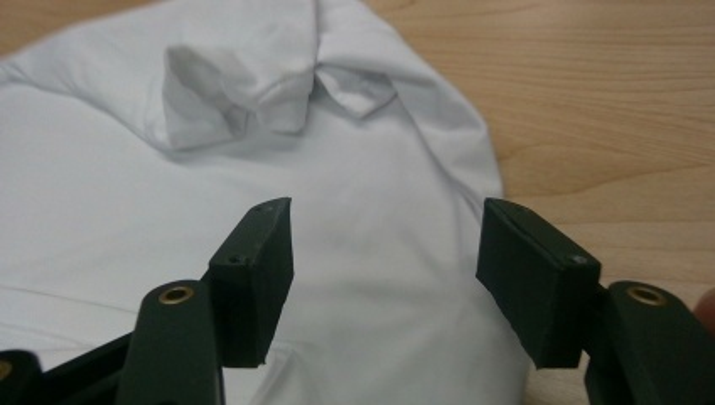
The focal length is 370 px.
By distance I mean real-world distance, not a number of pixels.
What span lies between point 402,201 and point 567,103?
0.276 feet

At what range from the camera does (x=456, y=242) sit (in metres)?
0.130

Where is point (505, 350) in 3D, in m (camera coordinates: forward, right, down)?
(0.109, 0.044, 0.044)

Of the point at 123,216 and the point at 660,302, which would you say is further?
the point at 123,216

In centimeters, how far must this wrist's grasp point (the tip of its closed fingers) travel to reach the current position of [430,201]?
3.5

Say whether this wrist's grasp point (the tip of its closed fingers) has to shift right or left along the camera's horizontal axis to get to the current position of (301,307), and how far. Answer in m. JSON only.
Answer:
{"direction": "left", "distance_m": 0.028}

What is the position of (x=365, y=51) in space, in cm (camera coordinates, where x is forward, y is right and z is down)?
(17.2, 0.4, -7.1)

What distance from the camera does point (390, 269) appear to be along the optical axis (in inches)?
5.09

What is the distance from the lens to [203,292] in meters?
0.065

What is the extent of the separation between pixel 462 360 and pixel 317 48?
15.0cm

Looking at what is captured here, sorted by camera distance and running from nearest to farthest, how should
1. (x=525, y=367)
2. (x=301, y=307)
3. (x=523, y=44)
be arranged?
(x=525, y=367) → (x=301, y=307) → (x=523, y=44)

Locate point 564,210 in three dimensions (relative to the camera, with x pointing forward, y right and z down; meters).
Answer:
(0.130, 0.074, 0.003)

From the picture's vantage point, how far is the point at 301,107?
17.4cm

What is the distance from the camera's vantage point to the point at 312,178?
0.157 metres

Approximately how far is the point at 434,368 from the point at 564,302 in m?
0.055

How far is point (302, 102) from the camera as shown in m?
0.174

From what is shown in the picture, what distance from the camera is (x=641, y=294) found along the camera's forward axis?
65 mm

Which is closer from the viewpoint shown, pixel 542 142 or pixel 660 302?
pixel 660 302

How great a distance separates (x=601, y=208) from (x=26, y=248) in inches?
9.38

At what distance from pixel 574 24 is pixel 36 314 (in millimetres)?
272

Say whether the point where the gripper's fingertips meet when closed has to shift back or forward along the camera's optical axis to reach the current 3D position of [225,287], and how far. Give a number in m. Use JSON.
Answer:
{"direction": "back", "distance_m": 0.044}

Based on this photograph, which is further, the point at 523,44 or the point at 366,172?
the point at 523,44

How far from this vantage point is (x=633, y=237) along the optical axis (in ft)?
0.397

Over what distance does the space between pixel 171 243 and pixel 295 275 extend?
58mm

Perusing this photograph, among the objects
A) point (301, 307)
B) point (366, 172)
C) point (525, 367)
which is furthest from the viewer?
point (366, 172)

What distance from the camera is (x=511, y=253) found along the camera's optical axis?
0.081m

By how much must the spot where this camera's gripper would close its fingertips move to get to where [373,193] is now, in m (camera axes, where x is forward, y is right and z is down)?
(0.035, -0.002, -0.010)
